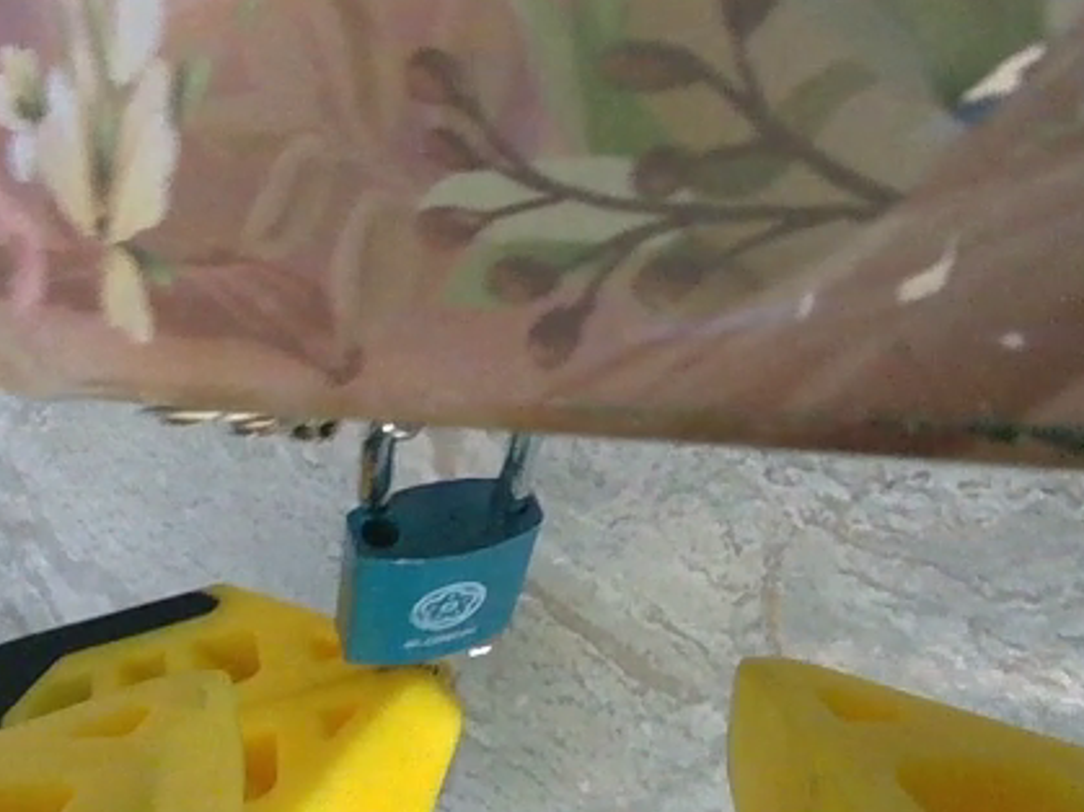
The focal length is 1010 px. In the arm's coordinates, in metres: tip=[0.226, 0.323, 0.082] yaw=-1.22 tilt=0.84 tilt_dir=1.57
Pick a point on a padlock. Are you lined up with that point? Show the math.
Padlock: at (438, 552)
Going straight down, the gripper lands at: (830, 526)
Error right in the picture ≈ -0.026 m
Error up in the picture ≈ 0.003 m
Picture right, in the arm's axes = (cos(yaw), sin(yaw)) = (cos(-1.22), sin(-1.22)) = (0.344, -0.939)
Picture up, in the arm's axes = (-sin(yaw), cos(yaw)) = (0.939, 0.344)
Move = error right × picture right + error up × picture up = -0.026 × (0.344, -0.939) + 0.003 × (0.939, 0.344) = (-0.006, 0.025) m
Target = tip + move = (0.226, 0.323) + (-0.006, 0.025) = (0.220, 0.348) m
Distance to move = √((-0.006)² + 0.025²) = 0.026 m
Lined up (within 0.02 m)? 0.026 ≥ 0.02, so no
